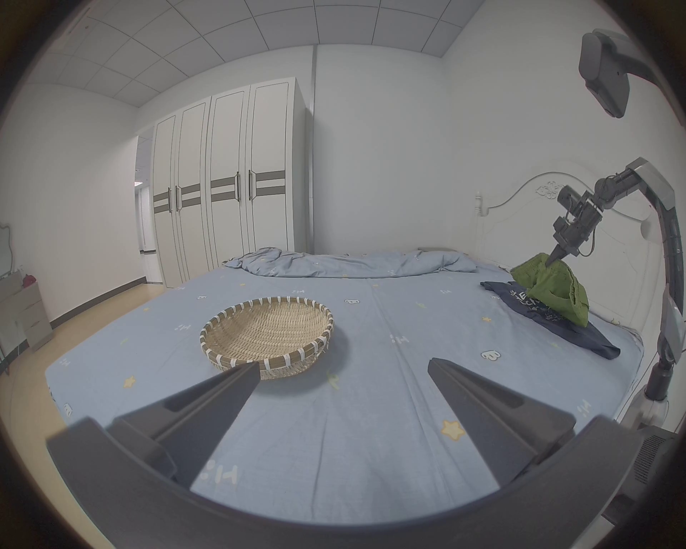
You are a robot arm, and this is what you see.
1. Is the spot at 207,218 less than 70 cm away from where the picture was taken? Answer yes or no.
no
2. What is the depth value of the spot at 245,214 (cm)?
134.6
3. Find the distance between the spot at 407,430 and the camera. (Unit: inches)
8.2
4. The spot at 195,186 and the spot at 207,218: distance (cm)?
32.5
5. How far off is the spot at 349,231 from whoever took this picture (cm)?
190.4
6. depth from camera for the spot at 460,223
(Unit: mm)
1674
